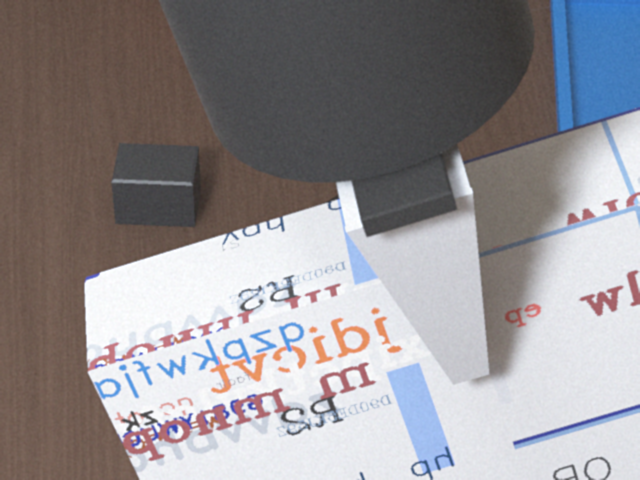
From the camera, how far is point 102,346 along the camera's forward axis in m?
0.54

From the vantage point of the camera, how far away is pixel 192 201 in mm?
942

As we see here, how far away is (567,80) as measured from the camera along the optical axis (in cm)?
101.2

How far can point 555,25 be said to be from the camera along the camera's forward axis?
1043 millimetres

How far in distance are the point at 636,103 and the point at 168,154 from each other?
8.93 inches

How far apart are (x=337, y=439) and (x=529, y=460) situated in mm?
53

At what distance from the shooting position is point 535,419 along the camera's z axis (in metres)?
0.56

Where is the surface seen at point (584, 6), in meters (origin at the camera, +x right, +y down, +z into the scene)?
(0.132, -0.116, 1.066)

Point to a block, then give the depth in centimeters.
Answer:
(156, 185), 93.6 centimeters

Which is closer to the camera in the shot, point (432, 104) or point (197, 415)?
point (432, 104)

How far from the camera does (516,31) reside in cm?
47.4

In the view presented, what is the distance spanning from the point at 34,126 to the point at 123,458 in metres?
0.21

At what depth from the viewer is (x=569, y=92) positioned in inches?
39.58

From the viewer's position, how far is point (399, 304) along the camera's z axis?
0.50 metres

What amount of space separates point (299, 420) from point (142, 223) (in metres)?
0.41

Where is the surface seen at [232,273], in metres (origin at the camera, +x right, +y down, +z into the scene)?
(-0.022, 0.009, 0.546)
